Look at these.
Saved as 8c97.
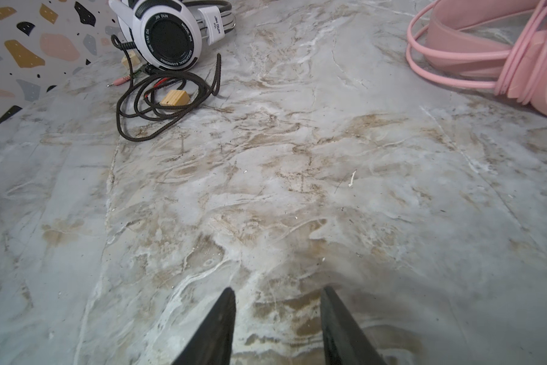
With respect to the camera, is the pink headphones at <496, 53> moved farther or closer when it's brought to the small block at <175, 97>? farther
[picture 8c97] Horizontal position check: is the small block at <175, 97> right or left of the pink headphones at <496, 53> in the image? left
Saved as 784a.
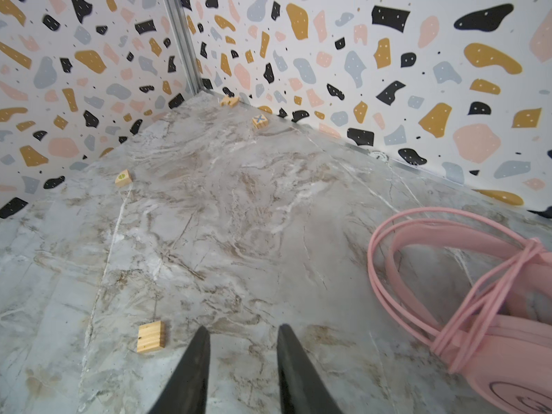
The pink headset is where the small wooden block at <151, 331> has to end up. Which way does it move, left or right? right
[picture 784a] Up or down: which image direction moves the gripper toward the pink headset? down
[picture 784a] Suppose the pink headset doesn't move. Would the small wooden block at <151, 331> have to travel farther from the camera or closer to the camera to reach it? closer
